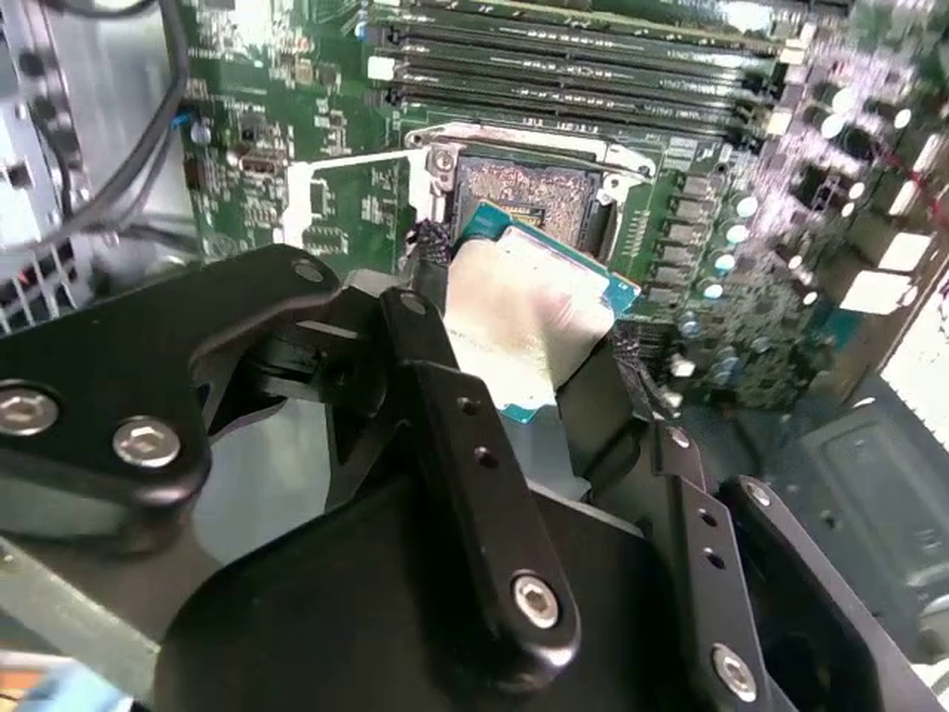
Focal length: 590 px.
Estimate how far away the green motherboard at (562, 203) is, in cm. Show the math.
Actual span ≈ 30.2 cm
Edge pixels: (193, 203), (920, 203)
Span in pixels = 920 - 193 = 727 px
Distance = focal length × actual span / span in pixels = 590 × 30.2 / 727 = 24.5 cm
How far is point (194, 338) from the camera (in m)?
0.077
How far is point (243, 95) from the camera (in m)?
0.230
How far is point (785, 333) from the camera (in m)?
0.287
